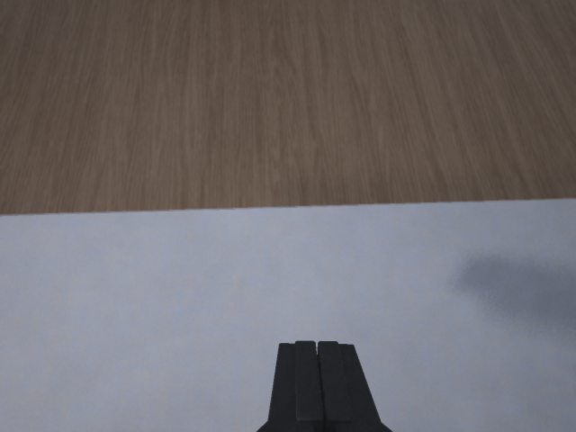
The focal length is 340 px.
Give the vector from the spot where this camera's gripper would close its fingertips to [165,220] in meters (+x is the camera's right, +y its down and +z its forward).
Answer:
(-0.094, -0.047, 0.116)

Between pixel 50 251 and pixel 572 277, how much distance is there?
355mm

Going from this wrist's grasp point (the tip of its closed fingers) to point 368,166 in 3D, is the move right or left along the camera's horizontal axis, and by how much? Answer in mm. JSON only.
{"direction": "right", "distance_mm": 288}

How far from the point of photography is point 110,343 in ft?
0.652

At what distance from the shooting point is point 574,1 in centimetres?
170.3

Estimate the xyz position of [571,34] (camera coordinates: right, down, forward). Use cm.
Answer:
(135.5, -86.8, 160.4)

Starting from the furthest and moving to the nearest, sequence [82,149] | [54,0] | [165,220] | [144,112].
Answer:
[54,0], [144,112], [82,149], [165,220]

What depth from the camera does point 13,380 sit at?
0.188 meters

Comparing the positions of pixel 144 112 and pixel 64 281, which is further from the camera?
pixel 144 112

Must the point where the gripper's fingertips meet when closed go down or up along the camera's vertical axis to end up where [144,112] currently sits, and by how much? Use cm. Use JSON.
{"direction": "up", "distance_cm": 44.0}

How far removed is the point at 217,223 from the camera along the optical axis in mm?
232

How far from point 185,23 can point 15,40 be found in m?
0.670

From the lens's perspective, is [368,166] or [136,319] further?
[368,166]

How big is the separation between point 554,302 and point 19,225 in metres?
0.363

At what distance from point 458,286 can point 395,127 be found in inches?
47.22

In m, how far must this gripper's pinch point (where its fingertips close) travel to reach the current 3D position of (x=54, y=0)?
1.933

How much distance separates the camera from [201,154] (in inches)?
47.52

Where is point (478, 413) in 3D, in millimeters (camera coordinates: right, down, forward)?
(113, 117, 199)

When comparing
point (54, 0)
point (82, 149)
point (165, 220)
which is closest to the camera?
point (165, 220)

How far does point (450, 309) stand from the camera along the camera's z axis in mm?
221

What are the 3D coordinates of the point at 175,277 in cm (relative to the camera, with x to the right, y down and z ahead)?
(-7.3, 4.0, 21.6)

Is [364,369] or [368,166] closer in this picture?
[364,369]

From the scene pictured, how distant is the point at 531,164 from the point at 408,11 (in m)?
0.899

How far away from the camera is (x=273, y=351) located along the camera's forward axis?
0.204 meters

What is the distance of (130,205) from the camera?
1.114 meters

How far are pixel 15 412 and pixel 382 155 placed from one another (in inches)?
48.81

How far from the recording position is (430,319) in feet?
0.715
